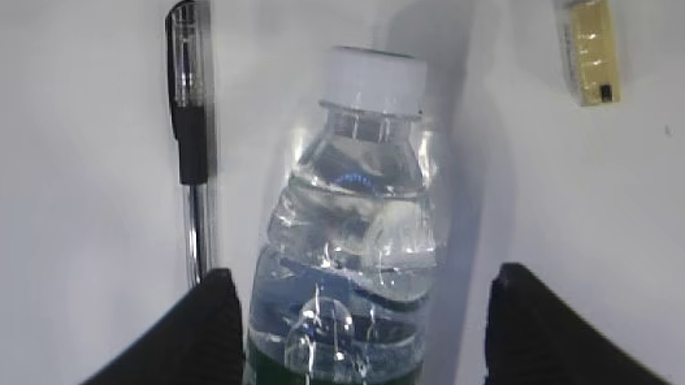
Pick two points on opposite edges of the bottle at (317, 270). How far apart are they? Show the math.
Real size: about 5.8 cm
Opposite edges: (256, 260), (430, 291)
Size in pixels = sqrt((430 - 256)^2 + (291 - 260)^2) = 177 px
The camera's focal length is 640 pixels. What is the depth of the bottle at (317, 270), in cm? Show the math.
Distance from the camera = focal length * real size / size in pixels = 640 * 5.8 / 177 = 21.0 cm
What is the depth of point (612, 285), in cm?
22.7
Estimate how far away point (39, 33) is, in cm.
25.7
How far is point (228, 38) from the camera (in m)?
0.24
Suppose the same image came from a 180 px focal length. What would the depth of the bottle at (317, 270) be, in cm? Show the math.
Distance from the camera = focal length * real size / size in pixels = 180 * 5.8 / 177 = 5.9 cm
